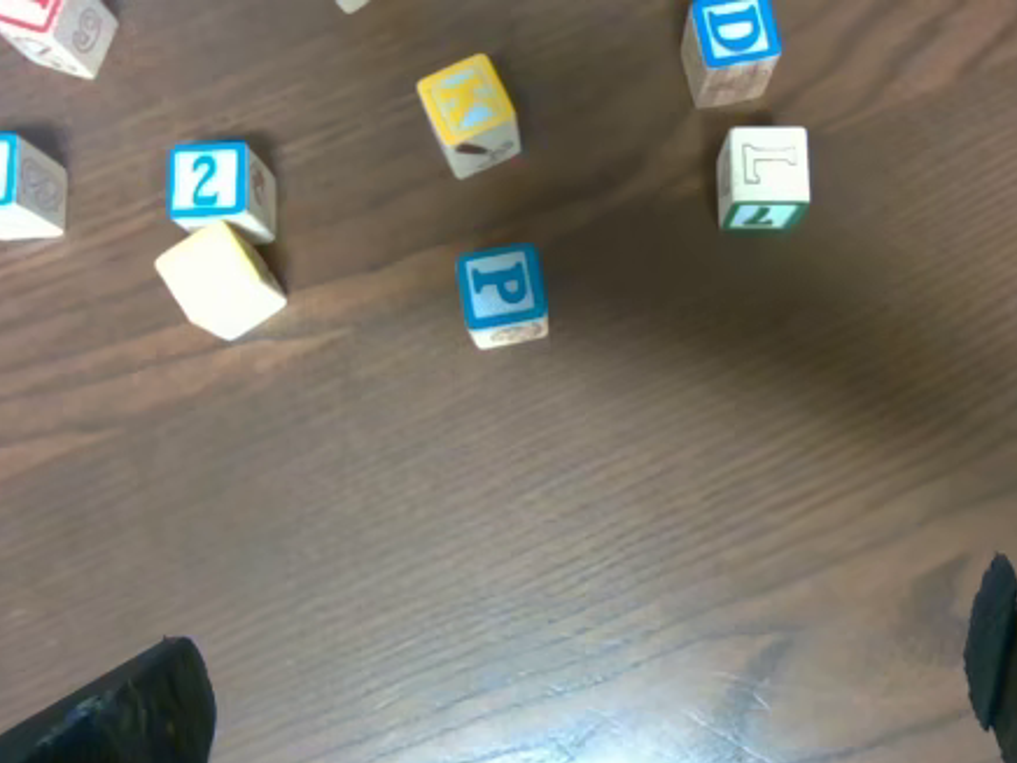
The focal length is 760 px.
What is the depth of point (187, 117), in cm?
32.4
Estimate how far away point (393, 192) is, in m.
0.320
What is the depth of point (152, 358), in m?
0.308
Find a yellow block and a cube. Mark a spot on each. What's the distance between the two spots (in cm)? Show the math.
Yellow block: pixel (463, 94), depth ~ 29.2 cm
Cube: pixel (220, 187), depth ~ 28.8 cm
Difference across the image ~ 9.9 cm
Depth difference = 29.2 - 28.8 = 0.4 cm
Total distance = sqrt(difference across the image**2 + depth difference**2) = sqrt(9.9**2 + 0.4**2) = 9.9 cm
